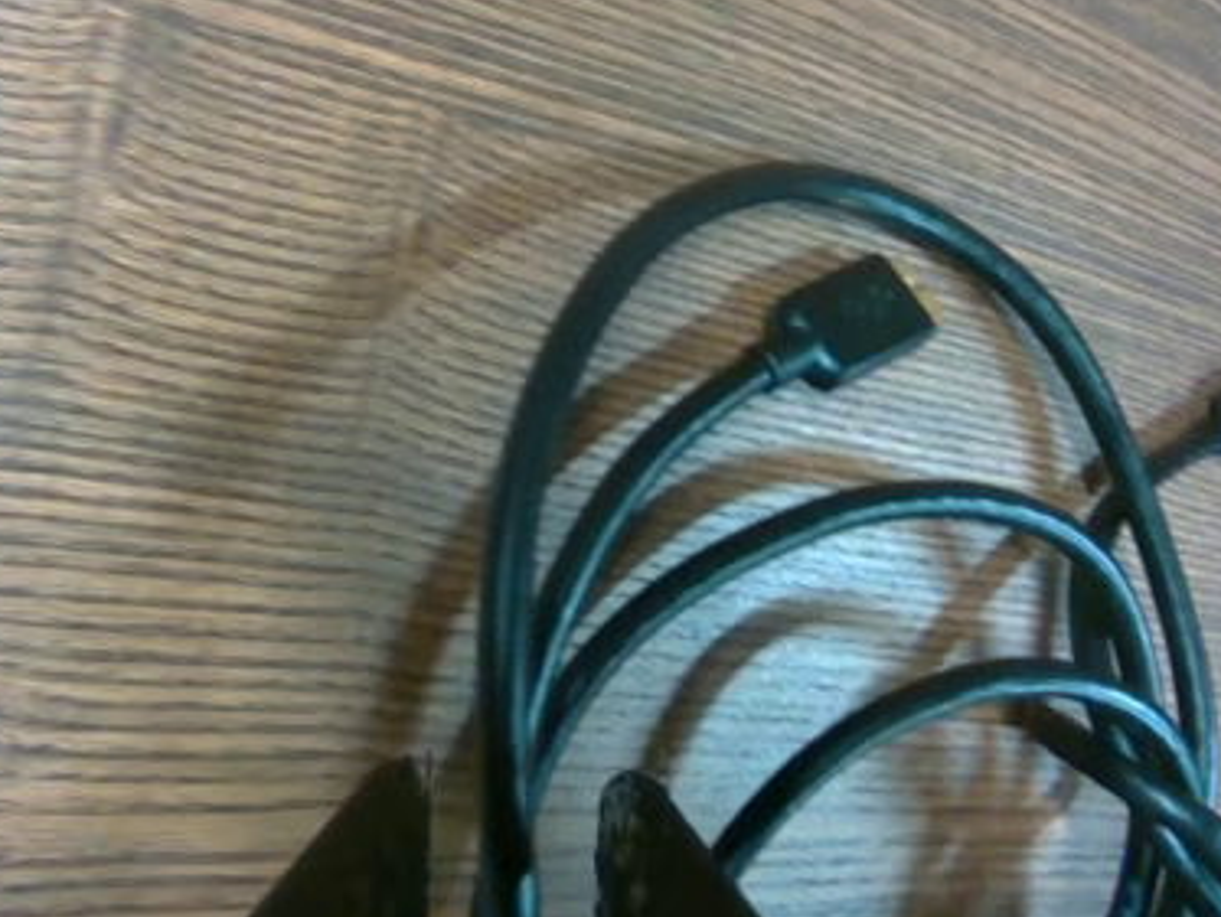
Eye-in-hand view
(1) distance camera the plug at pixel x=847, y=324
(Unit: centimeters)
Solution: About 15.1 cm
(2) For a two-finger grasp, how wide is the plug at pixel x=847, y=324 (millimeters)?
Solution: About 14 mm
